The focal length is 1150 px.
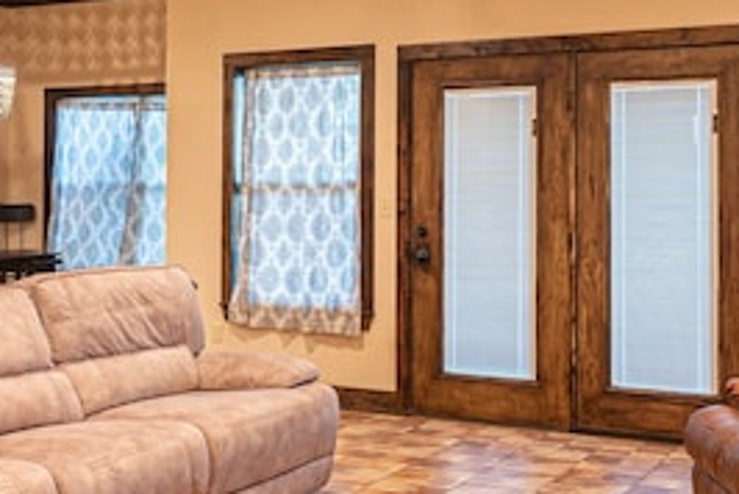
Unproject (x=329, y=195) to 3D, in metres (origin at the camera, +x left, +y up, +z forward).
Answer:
(0.26, 0.32, 7.13)

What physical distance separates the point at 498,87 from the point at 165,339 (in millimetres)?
2742

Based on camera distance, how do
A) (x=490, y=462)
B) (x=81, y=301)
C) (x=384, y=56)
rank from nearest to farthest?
(x=81, y=301)
(x=490, y=462)
(x=384, y=56)

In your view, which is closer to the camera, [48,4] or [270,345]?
[270,345]

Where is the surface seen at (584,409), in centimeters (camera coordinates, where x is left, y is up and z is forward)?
(-115, -87, 652)

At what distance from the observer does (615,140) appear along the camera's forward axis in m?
6.40

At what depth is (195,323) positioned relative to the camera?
505 centimetres

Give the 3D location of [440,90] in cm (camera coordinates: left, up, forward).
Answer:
(-41, 93, 679)

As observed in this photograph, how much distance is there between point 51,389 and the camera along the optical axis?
407 cm

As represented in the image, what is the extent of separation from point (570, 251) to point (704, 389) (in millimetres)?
976

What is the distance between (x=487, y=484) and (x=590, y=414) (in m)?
1.37

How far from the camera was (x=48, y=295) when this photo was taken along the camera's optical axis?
435cm

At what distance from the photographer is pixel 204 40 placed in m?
7.43

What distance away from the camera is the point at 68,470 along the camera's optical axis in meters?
3.39

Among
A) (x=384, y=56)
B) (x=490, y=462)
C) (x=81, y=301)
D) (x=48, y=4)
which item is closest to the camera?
(x=81, y=301)

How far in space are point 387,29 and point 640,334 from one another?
7.42ft

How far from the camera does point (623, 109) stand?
6.37 metres

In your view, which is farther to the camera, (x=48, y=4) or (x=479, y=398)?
(x=48, y=4)

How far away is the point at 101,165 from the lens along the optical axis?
945cm

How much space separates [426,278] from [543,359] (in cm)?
81

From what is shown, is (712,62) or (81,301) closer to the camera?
(81,301)

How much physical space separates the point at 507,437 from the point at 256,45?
284 centimetres

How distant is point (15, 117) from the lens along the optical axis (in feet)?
32.2
